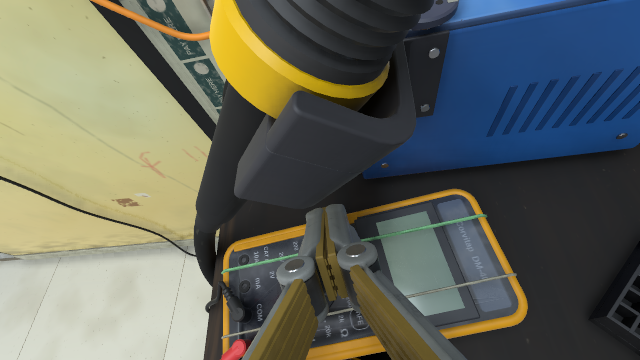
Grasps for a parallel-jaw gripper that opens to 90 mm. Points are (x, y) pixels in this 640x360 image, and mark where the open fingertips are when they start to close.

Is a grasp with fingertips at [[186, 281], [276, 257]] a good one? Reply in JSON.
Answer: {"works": false, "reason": "slips"}

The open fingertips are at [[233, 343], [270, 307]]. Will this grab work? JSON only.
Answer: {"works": false, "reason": "slips"}

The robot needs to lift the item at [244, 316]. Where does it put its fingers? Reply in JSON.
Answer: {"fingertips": [[218, 321], [252, 283]]}

